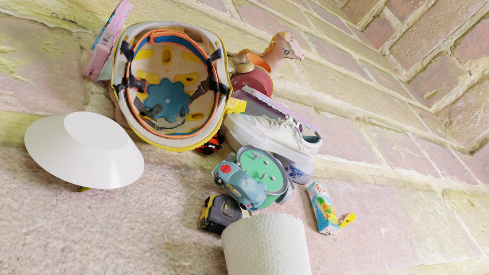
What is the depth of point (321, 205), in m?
0.777
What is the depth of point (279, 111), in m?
0.811
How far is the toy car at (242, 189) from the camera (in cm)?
61.5
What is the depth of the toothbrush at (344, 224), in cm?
82.9
